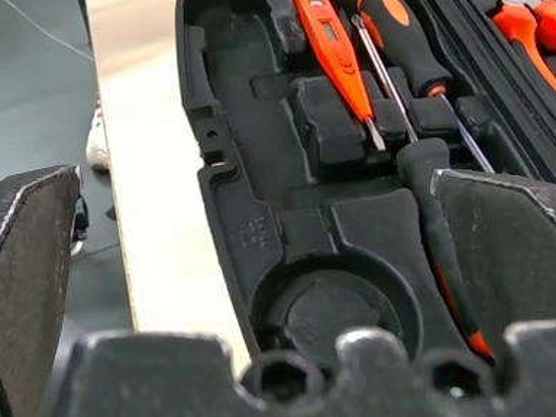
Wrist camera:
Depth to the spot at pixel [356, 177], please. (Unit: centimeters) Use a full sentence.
The spot at pixel [356, 177] has a depth from the camera of 26.0 centimeters.
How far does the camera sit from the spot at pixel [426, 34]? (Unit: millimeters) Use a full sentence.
Measured from the camera, the spot at pixel [426, 34] is 306 millimeters away.
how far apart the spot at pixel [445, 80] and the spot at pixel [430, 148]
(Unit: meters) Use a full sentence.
Going straight from the spot at pixel [445, 80] to the spot at pixel [430, 148] covers 0.050 meters.
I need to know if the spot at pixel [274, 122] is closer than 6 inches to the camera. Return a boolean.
False
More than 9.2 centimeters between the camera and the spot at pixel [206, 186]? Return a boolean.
True
